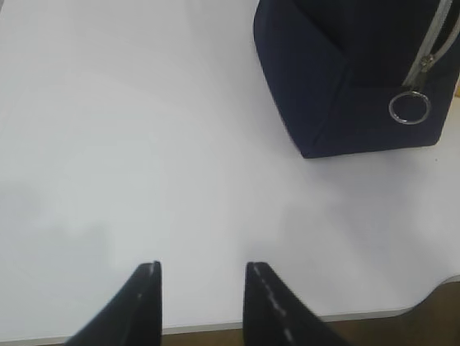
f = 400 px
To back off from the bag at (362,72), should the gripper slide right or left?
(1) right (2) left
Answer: 2
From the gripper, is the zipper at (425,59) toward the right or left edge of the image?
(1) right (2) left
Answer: 1
